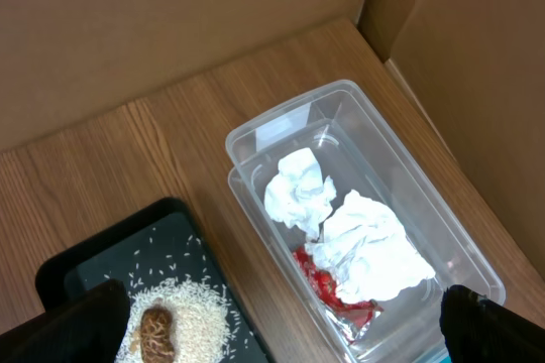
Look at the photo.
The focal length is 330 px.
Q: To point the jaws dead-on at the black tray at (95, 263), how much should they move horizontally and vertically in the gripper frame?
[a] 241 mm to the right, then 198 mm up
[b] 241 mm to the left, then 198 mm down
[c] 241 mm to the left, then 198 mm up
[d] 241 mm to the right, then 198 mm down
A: b
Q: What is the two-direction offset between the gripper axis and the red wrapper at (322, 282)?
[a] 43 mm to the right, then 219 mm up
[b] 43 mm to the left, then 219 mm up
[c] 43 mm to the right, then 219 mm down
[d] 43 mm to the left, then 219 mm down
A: c
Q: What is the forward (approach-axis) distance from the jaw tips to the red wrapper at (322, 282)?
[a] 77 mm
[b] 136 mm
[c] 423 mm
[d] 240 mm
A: d
